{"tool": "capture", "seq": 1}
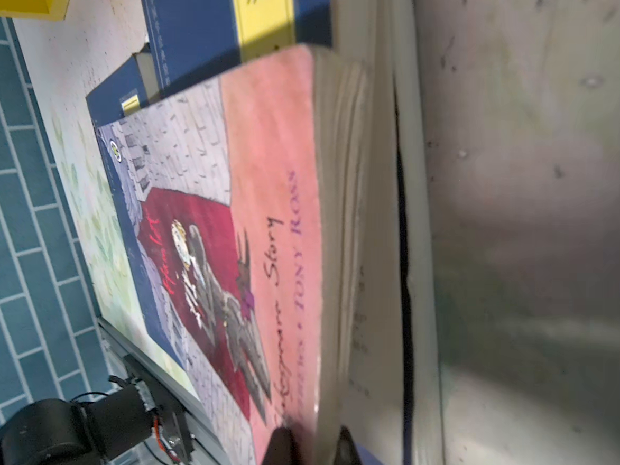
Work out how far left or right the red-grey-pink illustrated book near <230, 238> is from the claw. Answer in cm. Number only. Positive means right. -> -2.1
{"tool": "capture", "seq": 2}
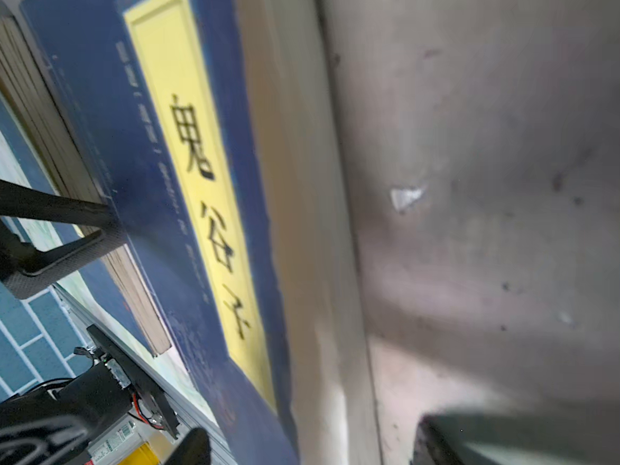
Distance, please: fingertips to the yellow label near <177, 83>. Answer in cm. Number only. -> 8.5
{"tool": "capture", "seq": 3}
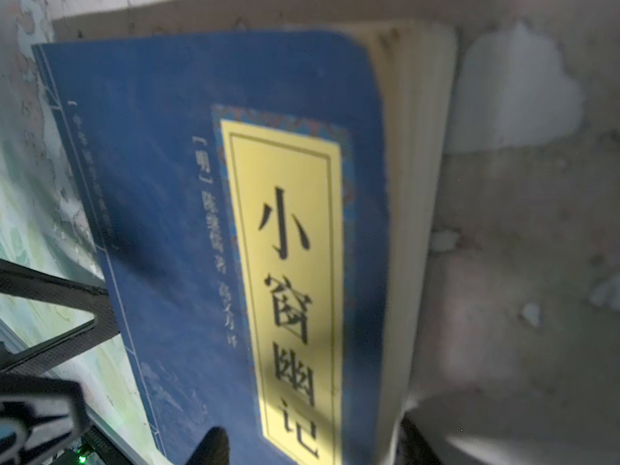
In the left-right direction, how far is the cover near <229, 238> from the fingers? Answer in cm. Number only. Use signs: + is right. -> -1.6
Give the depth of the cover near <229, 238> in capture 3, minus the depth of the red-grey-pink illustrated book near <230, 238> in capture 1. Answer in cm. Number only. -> -2.9
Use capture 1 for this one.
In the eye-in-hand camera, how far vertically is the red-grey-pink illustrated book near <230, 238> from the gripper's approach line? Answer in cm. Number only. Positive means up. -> 3.9
